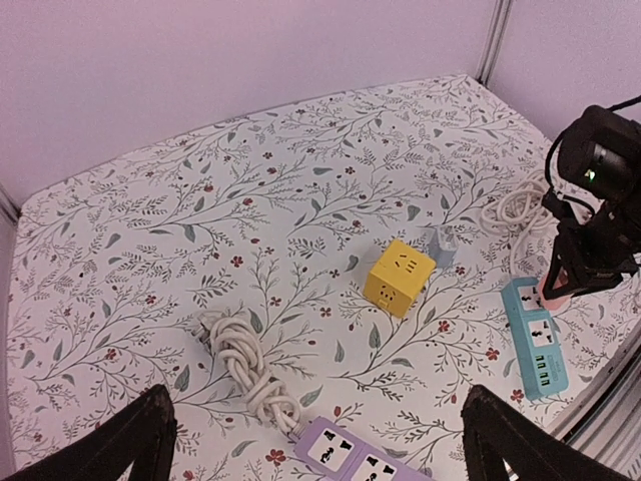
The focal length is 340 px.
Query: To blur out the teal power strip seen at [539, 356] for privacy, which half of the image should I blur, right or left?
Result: right
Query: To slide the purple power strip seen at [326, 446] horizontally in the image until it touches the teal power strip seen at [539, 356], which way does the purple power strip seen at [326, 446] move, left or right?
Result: right
